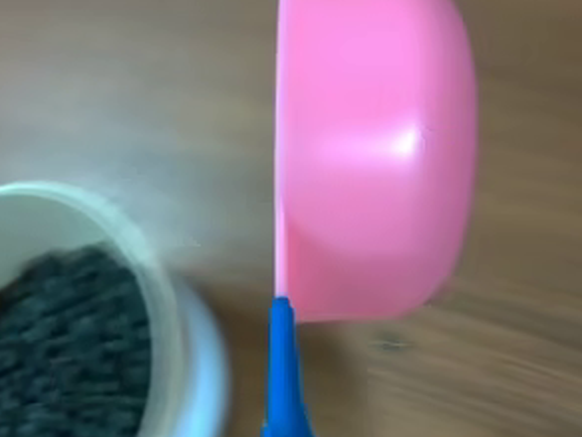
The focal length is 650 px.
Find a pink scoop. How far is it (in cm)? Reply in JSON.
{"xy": [376, 76], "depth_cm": 11.7}
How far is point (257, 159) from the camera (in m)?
0.390
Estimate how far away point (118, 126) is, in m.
0.421
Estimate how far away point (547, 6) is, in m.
0.365
